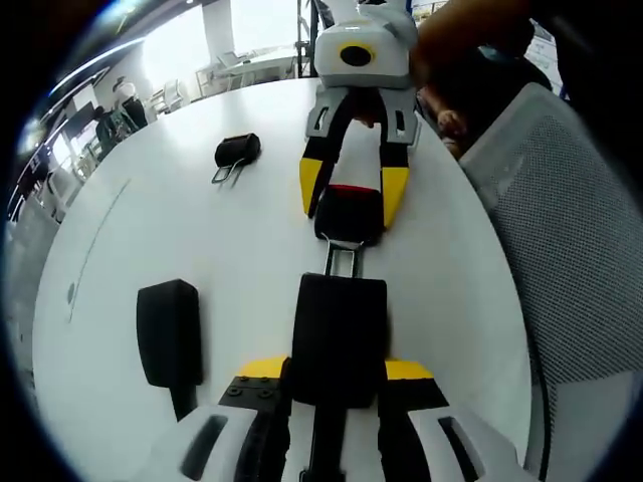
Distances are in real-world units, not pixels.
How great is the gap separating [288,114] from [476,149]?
294mm

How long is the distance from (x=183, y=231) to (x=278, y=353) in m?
0.154

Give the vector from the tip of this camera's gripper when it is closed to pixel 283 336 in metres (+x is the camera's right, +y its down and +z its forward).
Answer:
(-0.035, -0.007, 0.015)

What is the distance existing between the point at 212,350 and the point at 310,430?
3.37 inches

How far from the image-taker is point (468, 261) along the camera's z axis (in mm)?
155

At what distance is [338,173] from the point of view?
8.16 inches

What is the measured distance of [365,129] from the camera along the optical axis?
26.1cm

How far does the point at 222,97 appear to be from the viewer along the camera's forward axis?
1.399ft

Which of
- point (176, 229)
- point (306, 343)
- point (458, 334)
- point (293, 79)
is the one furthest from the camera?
point (293, 79)

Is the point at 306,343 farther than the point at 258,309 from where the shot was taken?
No

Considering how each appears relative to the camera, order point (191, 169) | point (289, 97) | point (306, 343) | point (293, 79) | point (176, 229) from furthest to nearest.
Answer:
point (293, 79) > point (289, 97) > point (191, 169) > point (176, 229) > point (306, 343)

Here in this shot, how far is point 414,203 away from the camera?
0.611 ft

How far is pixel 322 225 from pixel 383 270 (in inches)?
2.19

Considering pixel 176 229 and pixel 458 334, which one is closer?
pixel 458 334

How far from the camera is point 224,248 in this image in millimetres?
164

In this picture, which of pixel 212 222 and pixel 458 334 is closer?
pixel 458 334

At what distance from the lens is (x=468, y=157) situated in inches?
8.62

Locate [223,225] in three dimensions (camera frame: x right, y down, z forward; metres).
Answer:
(-0.100, -0.030, 0.177)

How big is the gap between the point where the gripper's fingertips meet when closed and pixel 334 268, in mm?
64

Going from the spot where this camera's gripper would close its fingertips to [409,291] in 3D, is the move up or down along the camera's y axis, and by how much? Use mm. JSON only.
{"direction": "up", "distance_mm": 34}

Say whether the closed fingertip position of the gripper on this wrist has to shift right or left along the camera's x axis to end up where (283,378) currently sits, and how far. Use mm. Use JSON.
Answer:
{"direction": "left", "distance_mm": 25}

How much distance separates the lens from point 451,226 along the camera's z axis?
0.174 meters

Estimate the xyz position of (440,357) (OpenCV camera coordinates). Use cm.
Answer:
(7.4, 6.8, 12.0)

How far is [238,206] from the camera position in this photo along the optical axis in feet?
0.617

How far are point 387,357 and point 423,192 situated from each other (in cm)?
16.0

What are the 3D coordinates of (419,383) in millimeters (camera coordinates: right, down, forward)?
(37, 52, 73)

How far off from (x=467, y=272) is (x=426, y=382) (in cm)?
11.4
